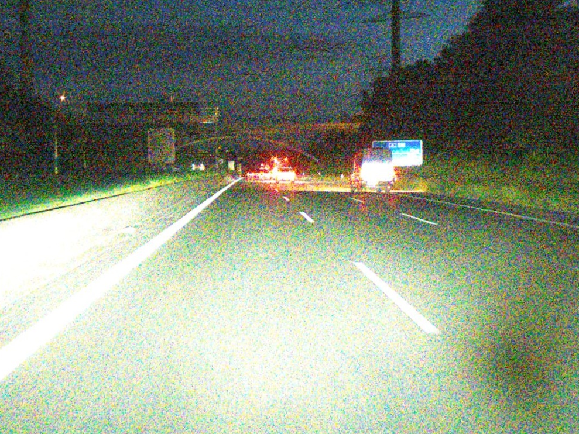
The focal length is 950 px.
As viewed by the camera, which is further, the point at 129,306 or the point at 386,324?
the point at 129,306

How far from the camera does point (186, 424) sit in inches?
221

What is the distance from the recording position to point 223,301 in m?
10.8

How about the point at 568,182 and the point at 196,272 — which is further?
the point at 568,182

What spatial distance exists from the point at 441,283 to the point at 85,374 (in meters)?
6.81

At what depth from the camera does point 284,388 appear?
6.70 m

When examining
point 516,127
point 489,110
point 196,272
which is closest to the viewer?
point 196,272

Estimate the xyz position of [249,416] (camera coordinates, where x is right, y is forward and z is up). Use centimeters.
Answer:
(-25, 592, -118)

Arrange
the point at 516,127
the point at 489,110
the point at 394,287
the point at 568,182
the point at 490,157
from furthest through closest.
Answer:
1. the point at 489,110
2. the point at 490,157
3. the point at 516,127
4. the point at 568,182
5. the point at 394,287

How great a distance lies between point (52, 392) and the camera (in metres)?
6.43

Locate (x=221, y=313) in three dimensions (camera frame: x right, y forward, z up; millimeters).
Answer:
(-710, 9891, -961)

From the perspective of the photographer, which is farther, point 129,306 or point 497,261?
point 497,261

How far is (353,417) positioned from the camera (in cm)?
593

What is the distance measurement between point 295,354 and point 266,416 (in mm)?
1887

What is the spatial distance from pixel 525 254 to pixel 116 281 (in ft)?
26.6

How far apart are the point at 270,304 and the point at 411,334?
89.3 inches

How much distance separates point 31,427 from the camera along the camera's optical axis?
221 inches

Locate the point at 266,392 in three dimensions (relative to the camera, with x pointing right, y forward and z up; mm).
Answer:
(-157, 6529, -1144)

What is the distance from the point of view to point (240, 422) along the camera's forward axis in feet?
19.0

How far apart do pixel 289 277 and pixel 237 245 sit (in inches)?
200

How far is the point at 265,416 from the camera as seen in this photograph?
19.4 ft

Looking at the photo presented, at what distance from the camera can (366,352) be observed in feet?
26.0

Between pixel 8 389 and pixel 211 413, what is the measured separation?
1.54 meters
